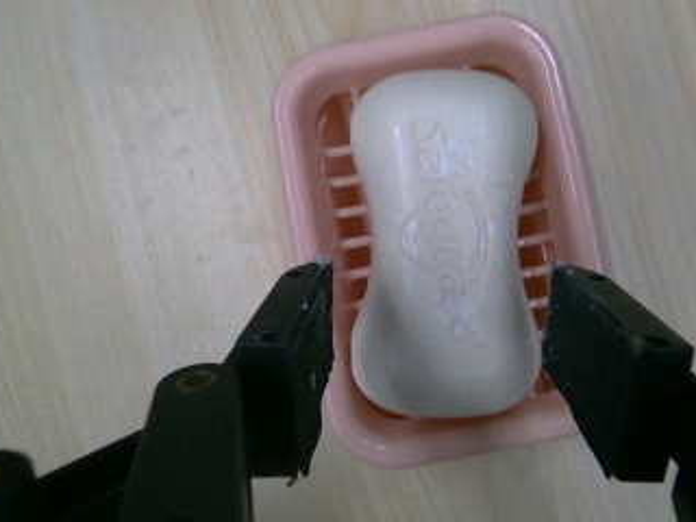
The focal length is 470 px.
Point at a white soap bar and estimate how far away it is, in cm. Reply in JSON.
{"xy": [446, 346], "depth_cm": 11.5}
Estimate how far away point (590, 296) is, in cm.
8.3
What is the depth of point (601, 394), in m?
0.077
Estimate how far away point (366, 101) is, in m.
0.125
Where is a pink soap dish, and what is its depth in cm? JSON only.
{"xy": [494, 44], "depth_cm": 13.4}
